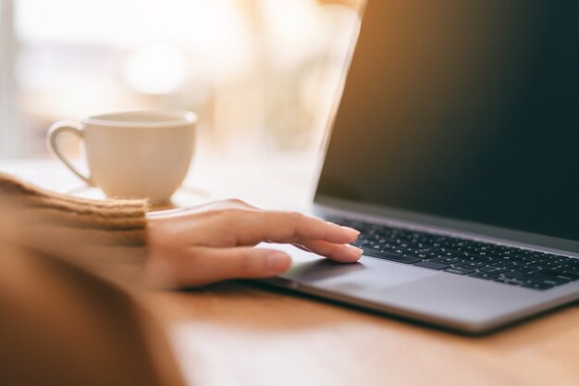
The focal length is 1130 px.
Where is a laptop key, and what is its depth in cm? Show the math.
Position in the image: (391, 256)
Edges: (363, 252), (421, 260)
Span in pixels = sqrt((421 - 363)^2 + (260 - 252)^2) = 59 px
Physical span ≈ 3.9 cm
Distance from the camera = focal length * physical span / span in pixels = 1130 * 3.9 / 59 = 74.7 cm
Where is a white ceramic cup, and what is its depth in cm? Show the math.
Position in the image: (132, 151)
Edges: (49, 145), (191, 155)
Span in pixels = sqrt((191 - 49)^2 + (155 - 145)^2) = 142 px
Physical span ≈ 11.9 cm
Distance from the camera = focal length * physical span / span in pixels = 1130 * 11.9 / 142 = 94.7 cm
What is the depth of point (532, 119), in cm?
85.0
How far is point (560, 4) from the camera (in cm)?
84.4
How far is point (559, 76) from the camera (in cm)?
83.5
